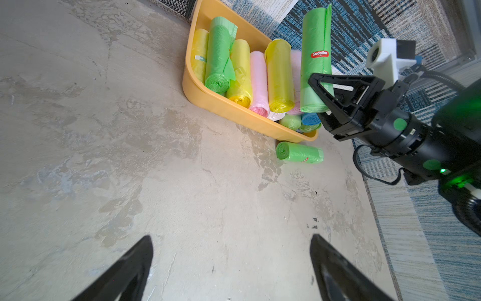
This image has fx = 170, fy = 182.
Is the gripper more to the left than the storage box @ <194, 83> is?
no
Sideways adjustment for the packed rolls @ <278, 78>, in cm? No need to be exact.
It comes to 9 cm to the right.
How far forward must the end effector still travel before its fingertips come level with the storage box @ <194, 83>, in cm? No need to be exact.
Something like 22 cm.
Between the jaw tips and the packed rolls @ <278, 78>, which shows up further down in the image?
The jaw tips are further down in the image.
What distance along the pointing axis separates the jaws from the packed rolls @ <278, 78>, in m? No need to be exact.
Something like 0.28 m.
